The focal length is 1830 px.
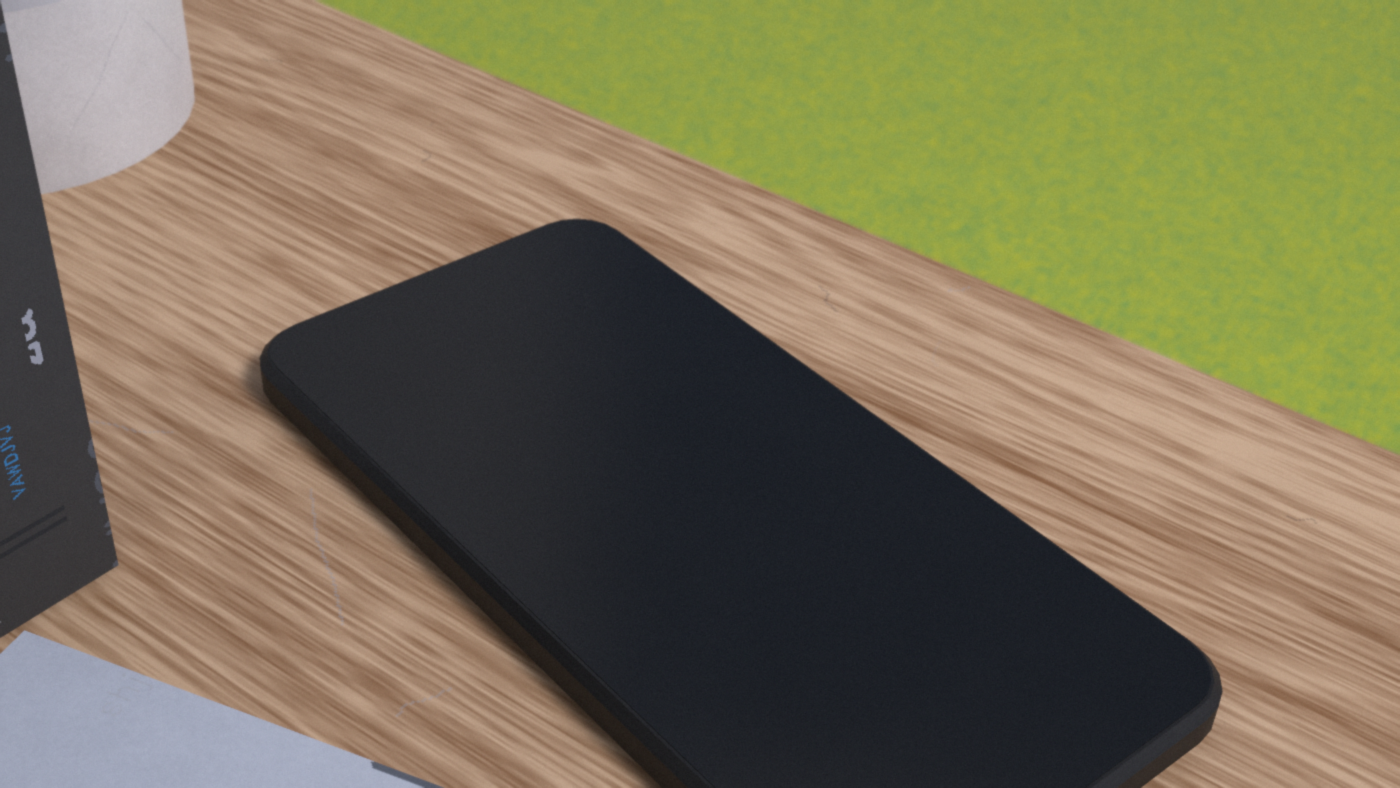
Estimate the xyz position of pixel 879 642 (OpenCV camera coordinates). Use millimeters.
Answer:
(26, 37, 269)

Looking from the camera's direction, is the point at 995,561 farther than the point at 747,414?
No

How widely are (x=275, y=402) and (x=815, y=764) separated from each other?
0.397 ft

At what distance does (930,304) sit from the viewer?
35.2cm

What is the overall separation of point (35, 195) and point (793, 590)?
4.78 inches

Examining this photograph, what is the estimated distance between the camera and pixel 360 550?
29.1cm

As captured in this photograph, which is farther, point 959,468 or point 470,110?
point 470,110

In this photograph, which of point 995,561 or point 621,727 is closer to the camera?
point 621,727

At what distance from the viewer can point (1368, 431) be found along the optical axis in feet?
6.084

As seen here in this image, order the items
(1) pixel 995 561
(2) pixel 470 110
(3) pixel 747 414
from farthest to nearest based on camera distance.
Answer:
1. (2) pixel 470 110
2. (3) pixel 747 414
3. (1) pixel 995 561

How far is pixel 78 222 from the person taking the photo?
0.362 m

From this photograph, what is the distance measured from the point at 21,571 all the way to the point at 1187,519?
0.185m

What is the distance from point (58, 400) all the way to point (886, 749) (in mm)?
127

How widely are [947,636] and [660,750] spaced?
4.8 centimetres

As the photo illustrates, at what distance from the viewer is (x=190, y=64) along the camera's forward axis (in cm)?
40.1

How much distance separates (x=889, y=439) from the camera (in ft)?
1.005

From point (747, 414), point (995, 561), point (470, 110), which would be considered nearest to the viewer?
point (995, 561)

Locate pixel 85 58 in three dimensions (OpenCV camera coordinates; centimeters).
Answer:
(-12.0, -6.6, 35.9)

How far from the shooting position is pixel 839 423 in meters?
0.309

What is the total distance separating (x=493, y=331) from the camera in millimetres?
325

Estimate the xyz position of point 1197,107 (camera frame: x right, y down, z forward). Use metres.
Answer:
(0.646, -0.372, 2.375)

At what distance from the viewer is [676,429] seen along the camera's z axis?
1.003ft

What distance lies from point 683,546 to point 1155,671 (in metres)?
0.073
